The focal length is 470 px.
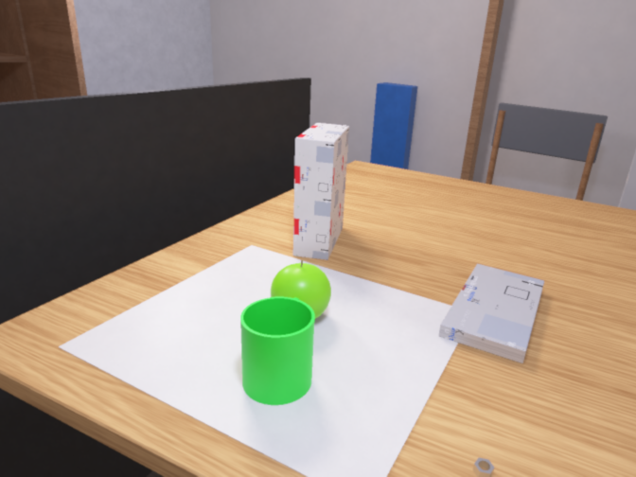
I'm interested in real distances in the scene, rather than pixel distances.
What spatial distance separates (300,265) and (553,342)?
36.0cm

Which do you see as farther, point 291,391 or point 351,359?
point 351,359

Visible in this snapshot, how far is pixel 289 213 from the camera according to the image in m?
1.035

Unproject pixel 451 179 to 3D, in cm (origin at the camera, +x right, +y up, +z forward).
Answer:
(39.5, 17.4, 135.5)

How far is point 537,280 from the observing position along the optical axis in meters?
0.737

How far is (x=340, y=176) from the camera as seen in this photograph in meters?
0.850

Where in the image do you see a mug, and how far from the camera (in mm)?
(273, 356), 473 mm

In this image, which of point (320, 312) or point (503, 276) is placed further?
point (503, 276)

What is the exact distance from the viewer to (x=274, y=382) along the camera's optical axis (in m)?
0.487

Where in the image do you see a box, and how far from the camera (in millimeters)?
[494, 312], 643 millimeters

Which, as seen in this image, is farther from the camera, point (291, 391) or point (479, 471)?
point (291, 391)

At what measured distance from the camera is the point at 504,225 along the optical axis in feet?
3.349

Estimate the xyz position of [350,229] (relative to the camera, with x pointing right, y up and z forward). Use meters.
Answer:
(0.068, 0.019, 0.963)

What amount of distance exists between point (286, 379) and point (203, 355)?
136 mm

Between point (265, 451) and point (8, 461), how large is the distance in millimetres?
696

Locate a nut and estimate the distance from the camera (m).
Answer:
[485,465], 0.429 m

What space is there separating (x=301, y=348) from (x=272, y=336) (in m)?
0.037

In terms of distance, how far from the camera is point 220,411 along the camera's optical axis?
1.607ft

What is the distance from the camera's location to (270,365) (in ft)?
1.569

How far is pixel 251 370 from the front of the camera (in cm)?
49.1
